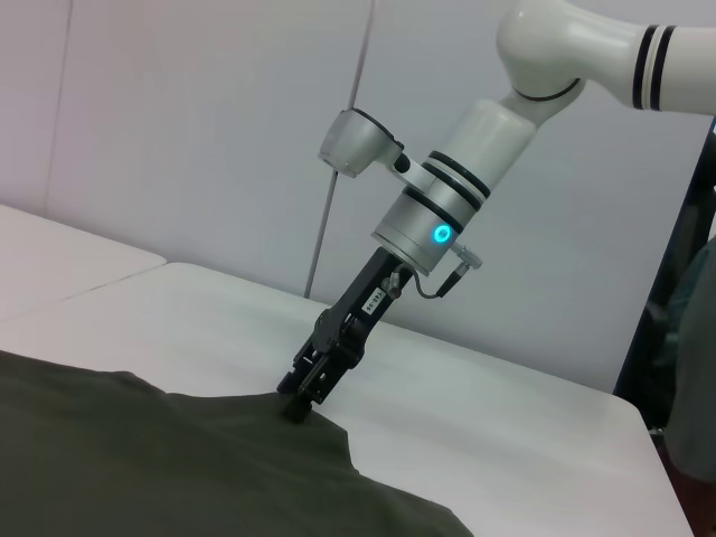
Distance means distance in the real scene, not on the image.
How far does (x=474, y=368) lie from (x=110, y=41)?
60.4cm

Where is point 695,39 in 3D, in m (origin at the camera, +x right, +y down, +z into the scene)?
(0.220, -0.150, 0.441)

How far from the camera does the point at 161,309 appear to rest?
718mm

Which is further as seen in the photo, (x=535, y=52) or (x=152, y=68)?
(x=152, y=68)

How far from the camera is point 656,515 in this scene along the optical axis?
545mm

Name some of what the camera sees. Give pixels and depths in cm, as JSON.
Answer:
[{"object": "pale wall", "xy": [203, 135], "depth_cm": 86.7}]

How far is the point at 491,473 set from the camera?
0.546 meters

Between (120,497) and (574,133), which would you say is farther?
(574,133)

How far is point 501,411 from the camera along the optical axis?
26.53 inches

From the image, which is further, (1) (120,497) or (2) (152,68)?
(2) (152,68)

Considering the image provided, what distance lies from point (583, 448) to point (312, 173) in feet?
1.446

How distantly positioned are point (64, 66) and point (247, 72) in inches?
9.83

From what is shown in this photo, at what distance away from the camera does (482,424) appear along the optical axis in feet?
2.068

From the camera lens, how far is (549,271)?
812 mm

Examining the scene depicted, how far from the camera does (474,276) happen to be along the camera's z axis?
83.1cm

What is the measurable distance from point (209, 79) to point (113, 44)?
0.442ft

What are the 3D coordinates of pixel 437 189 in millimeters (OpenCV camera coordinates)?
(64, -62, 503)

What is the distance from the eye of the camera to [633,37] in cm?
45.7
